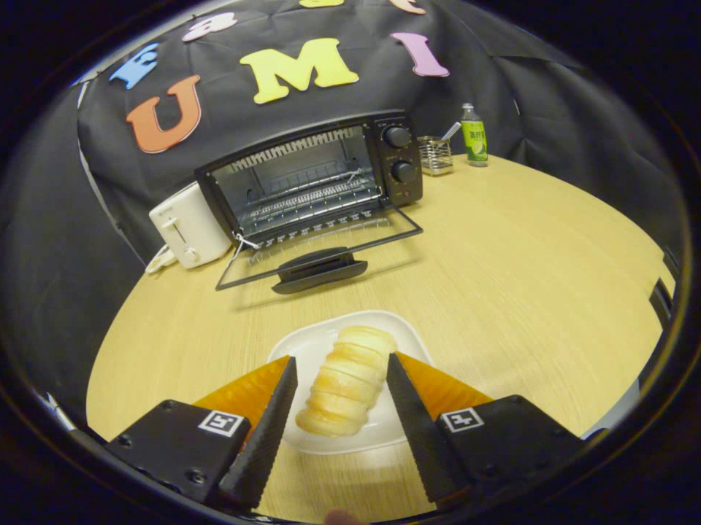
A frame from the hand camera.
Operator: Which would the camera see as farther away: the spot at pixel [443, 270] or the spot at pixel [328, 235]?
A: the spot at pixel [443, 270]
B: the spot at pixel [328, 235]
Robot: B
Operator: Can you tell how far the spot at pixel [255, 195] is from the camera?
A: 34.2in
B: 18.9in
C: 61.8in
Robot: B
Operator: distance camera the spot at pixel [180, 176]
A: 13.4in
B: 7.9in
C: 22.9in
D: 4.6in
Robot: C
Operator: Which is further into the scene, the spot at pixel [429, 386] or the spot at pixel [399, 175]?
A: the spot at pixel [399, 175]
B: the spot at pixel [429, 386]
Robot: A
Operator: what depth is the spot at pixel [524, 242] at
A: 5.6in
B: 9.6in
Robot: B
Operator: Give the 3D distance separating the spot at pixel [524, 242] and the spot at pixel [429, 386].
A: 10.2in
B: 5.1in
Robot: A
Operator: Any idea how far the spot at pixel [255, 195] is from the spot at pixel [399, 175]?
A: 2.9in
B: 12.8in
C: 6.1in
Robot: B
